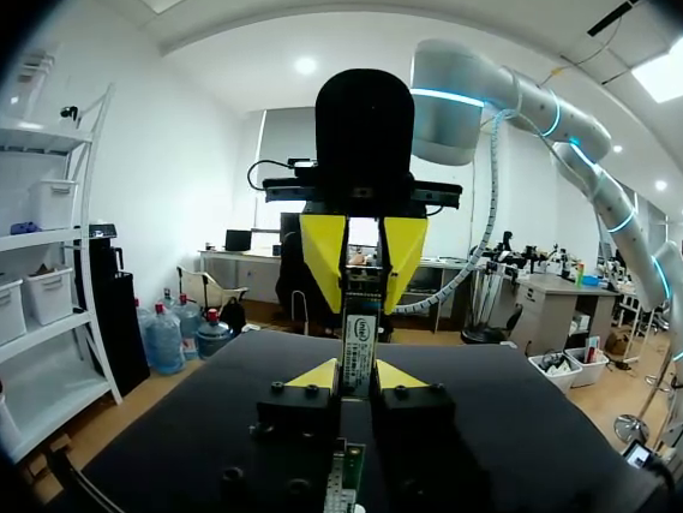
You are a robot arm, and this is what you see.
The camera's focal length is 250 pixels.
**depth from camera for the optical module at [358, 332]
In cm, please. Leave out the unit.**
10.2

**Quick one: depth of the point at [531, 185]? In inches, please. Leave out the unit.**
94.8

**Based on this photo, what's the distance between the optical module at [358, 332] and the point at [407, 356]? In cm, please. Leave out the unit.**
45.5

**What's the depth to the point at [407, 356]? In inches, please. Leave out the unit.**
19.6

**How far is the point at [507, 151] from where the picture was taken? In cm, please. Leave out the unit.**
241.8

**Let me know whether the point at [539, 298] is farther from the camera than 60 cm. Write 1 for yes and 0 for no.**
1

